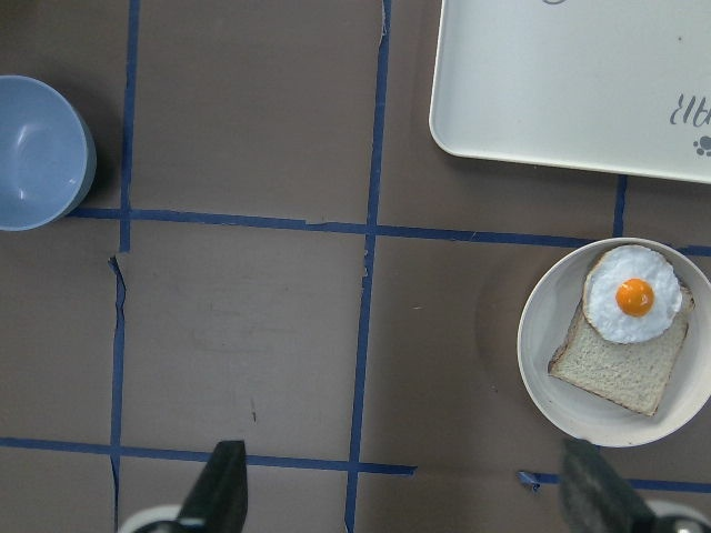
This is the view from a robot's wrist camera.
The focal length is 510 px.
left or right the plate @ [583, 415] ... Right.
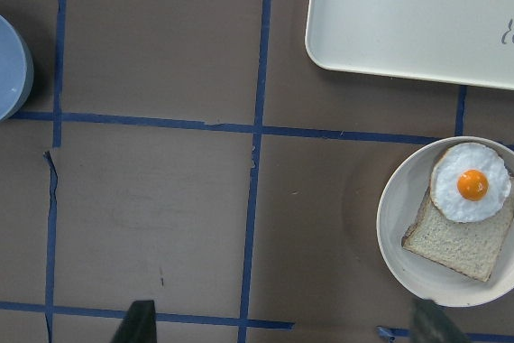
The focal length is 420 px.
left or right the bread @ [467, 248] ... Right.
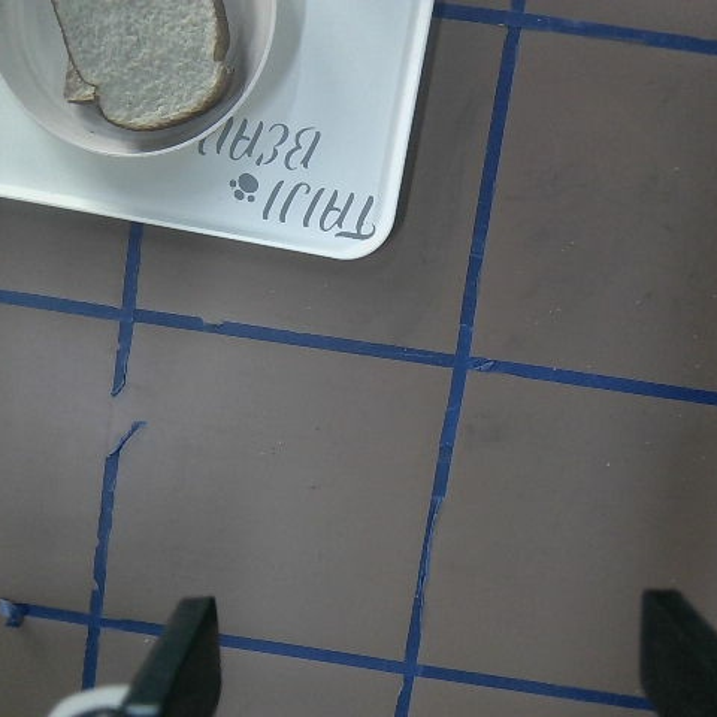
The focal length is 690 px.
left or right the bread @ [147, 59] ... Left.
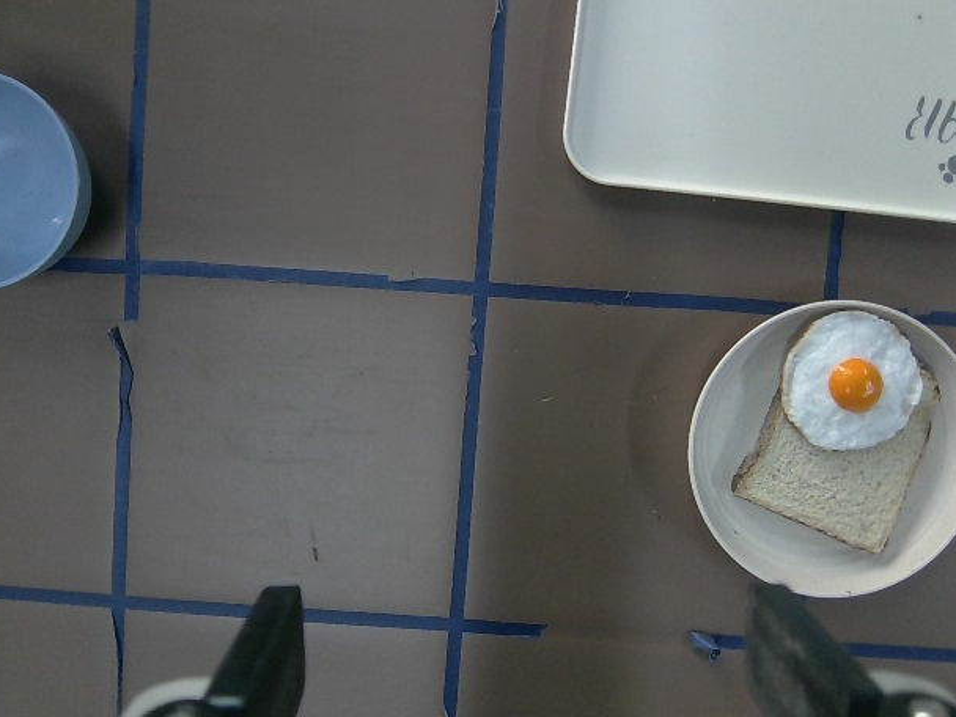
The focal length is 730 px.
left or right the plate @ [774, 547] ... Right.
